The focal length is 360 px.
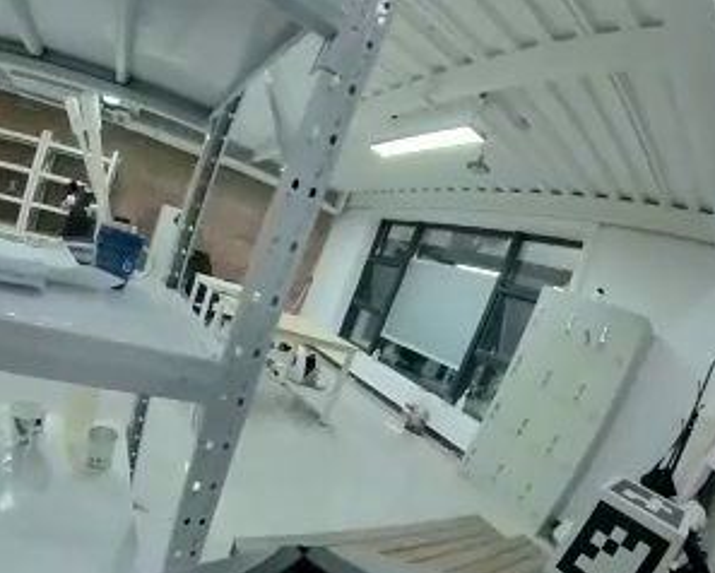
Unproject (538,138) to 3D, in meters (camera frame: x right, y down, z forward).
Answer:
(1.458, -1.233, 2.884)

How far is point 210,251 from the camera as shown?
5.16 m

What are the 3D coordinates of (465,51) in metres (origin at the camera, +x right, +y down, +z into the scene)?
(0.712, -1.527, 2.255)

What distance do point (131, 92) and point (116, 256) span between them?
18.43 inches

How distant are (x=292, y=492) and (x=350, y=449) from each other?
99.0 cm

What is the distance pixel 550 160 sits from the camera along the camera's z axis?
3.13 m

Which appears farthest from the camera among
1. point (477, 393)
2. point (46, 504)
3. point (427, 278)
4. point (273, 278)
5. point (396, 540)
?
point (427, 278)

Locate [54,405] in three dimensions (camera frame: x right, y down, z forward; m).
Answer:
(-1.718, 0.602, 1.561)

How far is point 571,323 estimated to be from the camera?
279.1cm

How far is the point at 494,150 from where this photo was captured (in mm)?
3368

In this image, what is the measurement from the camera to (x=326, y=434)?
2835mm

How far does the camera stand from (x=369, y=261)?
5406 millimetres

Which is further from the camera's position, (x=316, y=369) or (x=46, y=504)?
(x=316, y=369)

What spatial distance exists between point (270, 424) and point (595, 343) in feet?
8.53

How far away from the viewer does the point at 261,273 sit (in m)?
0.36

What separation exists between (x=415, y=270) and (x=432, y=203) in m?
0.94

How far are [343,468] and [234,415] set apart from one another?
89.60 inches

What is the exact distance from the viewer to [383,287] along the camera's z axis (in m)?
5.16

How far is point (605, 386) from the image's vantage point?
243.2 cm

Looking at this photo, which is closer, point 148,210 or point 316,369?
point 316,369

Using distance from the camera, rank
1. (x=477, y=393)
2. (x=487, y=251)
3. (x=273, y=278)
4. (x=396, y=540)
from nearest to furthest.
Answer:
1. (x=273, y=278)
2. (x=396, y=540)
3. (x=477, y=393)
4. (x=487, y=251)

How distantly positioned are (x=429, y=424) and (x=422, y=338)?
1.19 m

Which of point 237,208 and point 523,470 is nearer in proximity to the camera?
point 523,470
